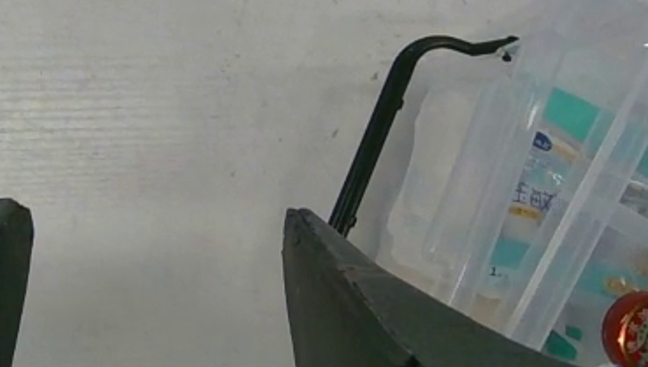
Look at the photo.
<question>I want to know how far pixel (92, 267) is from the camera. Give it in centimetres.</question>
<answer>31.6 centimetres</answer>
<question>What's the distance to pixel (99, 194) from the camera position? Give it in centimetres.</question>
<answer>31.8 centimetres</answer>
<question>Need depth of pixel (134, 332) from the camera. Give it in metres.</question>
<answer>0.322 metres</answer>
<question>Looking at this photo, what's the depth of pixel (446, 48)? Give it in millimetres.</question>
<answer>379 millimetres</answer>
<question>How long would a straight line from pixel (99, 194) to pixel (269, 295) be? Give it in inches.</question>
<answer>3.5 inches</answer>
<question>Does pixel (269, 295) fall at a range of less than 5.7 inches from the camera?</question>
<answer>no</answer>
